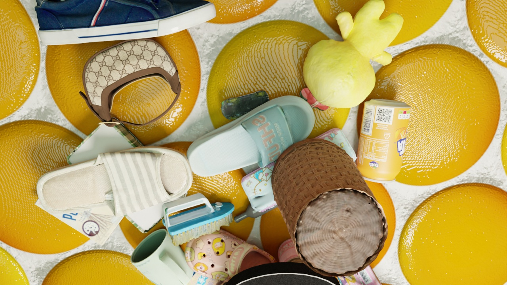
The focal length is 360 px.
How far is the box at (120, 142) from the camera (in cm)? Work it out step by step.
Edges: (81, 142), (161, 218)
Real size ≈ 20.6 cm
Size in pixels = √((161 − 81)² + (218 − 142)²) = 110 px
Distance = focal length × real size / size in pixels = 360 × 20.6 / 110 = 67.4 cm
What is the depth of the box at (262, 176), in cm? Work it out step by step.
Edges: (247, 197), (348, 143)
Real size ≈ 21.3 cm
Size in pixels = √((348 − 247)² + (197 − 143)²) = 115 px
Distance = focal length × real size / size in pixels = 360 × 21.3 / 115 = 66.7 cm
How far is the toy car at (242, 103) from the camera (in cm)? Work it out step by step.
Edges: (222, 113), (266, 92)
Real size ≈ 8.9 cm
Size in pixels = √((266 − 222)² + (113 − 92)²) = 49 px
Distance = focal length × real size / size in pixels = 360 × 8.9 / 49 = 65.4 cm
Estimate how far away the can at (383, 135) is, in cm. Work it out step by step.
Edges: (388, 99), (375, 181)
Real size ≈ 15.0 cm
Size in pixels = √((388 − 375)² + (181 − 99)²) = 83 px
Distance = focal length × real size / size in pixels = 360 × 15.0 / 83 = 65.1 cm
